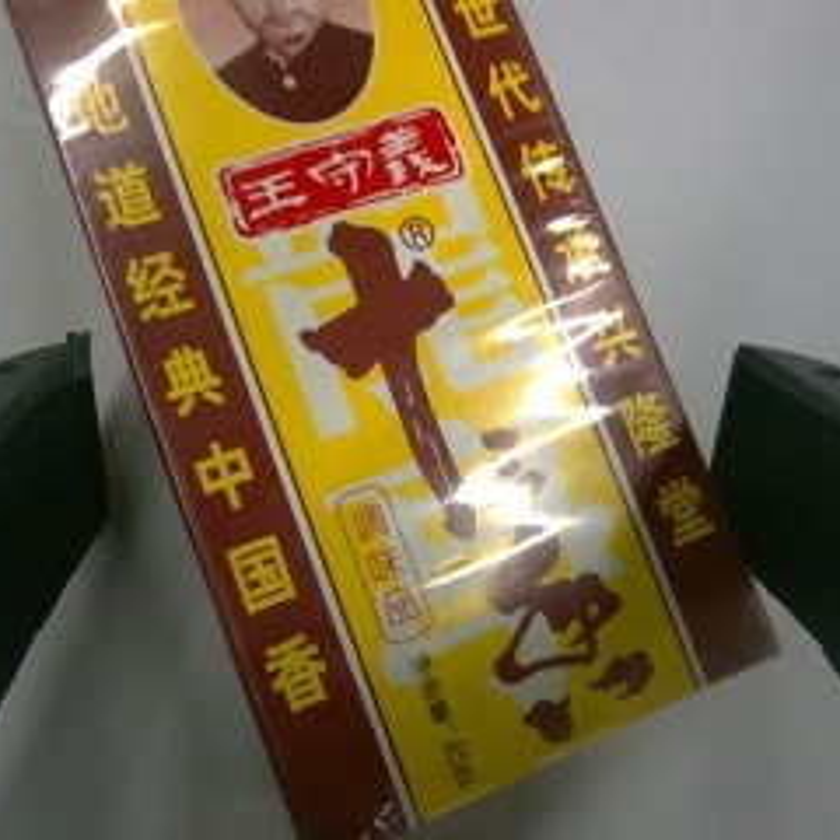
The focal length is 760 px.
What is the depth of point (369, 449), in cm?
8.3
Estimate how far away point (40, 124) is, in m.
0.106
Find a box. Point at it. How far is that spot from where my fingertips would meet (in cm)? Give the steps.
Where the fingertips would meet: pixel (393, 387), depth ~ 10.8 cm
Box: pixel (481, 586), depth ~ 8.2 cm
Ahead = object depth - fingertip depth = 8.2 - 10.8 = -2.6 cm
Right of the fingertips ~ 0.8 cm
Down from the fingertips ~ 2.3 cm
Straight-line distance = sqrt(ahead**2 + right**2 + down**2) = sqrt((-2.6)**2 + 0.8**2 + 2.3**2) = 3.6 cm
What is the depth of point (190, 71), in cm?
8.6
